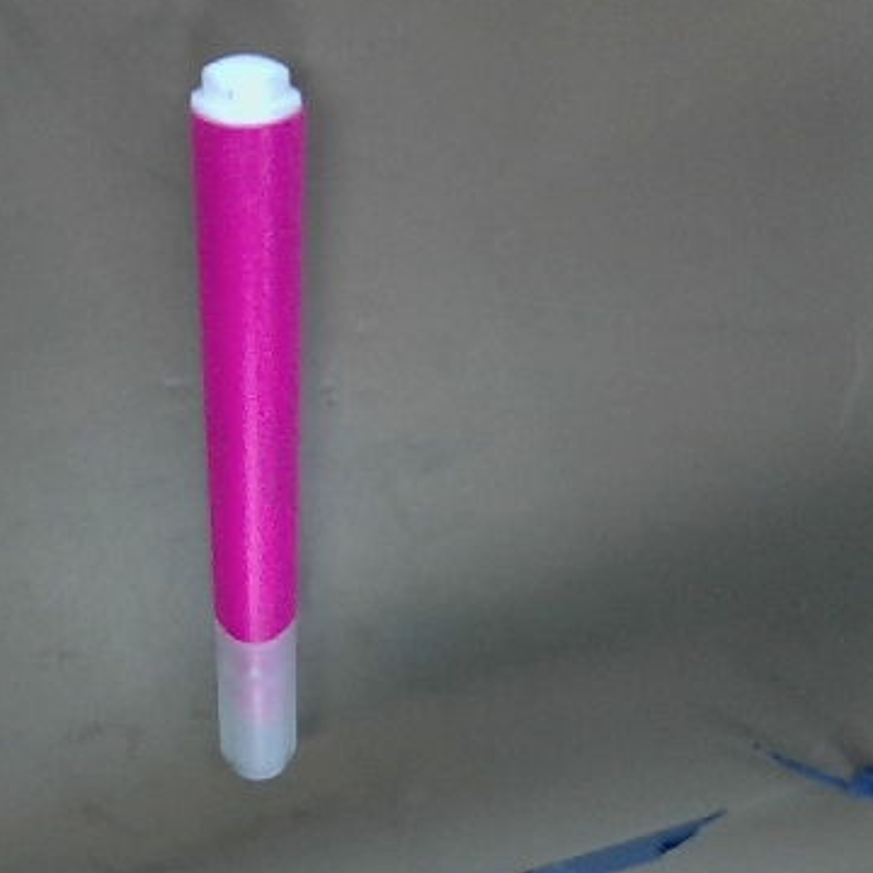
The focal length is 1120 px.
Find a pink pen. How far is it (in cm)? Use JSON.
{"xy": [248, 112], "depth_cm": 14.9}
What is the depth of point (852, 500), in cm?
20.4
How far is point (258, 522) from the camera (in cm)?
18.8
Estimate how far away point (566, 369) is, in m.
0.187
